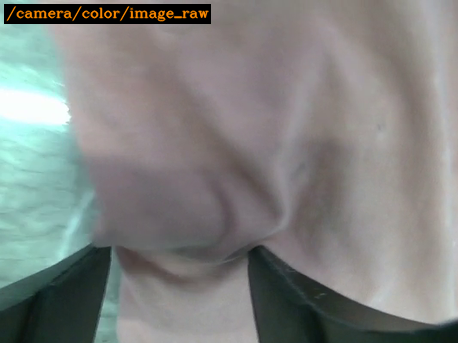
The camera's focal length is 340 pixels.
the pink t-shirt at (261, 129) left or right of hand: Right
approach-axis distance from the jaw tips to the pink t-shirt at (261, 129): 14 mm
